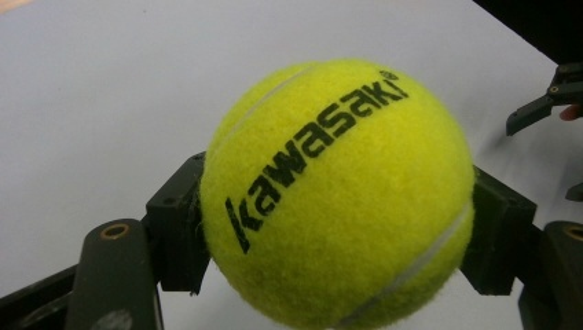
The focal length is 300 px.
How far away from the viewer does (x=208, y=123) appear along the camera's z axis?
0.776 feet

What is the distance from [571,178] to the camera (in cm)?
32.1

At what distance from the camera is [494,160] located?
302mm

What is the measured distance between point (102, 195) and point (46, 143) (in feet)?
0.176

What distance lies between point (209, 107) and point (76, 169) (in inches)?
4.01

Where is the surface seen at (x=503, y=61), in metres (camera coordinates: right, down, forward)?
(0.267, -0.131, 0.373)

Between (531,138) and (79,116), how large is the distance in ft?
1.431

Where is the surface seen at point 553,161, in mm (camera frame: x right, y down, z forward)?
(286, -4, 324)

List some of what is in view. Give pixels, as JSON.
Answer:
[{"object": "ball", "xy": [336, 191]}]

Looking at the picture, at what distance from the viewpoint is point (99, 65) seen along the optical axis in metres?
0.231

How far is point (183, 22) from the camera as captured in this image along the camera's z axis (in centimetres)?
26.8

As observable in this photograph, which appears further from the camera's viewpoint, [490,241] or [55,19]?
[55,19]

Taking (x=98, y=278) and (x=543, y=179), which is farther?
(x=543, y=179)

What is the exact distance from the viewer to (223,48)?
0.268 metres

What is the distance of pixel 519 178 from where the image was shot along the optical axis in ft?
0.989

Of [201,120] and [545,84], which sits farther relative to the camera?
[545,84]

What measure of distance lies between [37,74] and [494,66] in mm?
462

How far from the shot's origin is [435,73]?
13.01 inches
